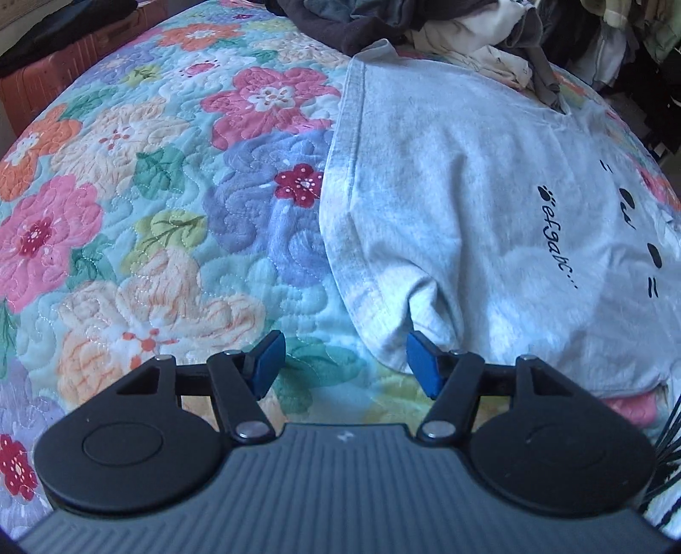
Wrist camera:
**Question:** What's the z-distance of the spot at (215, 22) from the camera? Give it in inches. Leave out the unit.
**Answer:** 18.9

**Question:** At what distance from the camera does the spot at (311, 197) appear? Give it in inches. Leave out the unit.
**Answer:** 9.8

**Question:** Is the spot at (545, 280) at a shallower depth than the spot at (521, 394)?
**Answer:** nope

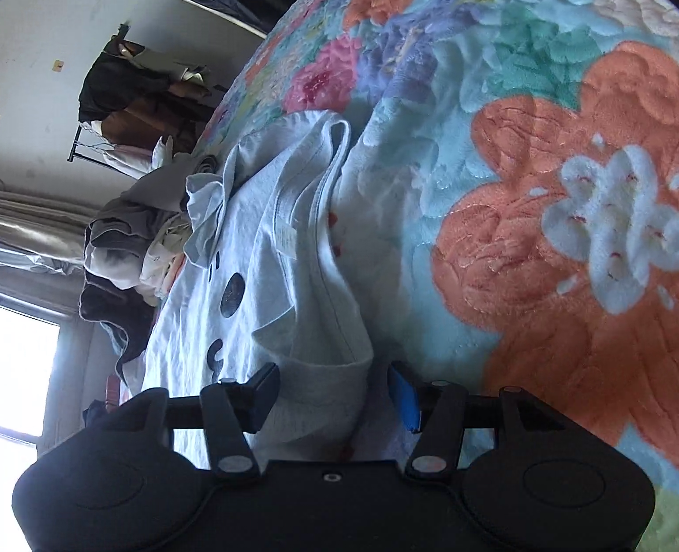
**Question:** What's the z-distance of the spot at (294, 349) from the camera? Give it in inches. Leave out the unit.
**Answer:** 5.8

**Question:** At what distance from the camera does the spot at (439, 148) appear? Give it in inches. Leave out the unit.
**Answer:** 6.7

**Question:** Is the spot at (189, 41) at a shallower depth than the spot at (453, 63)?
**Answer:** nope

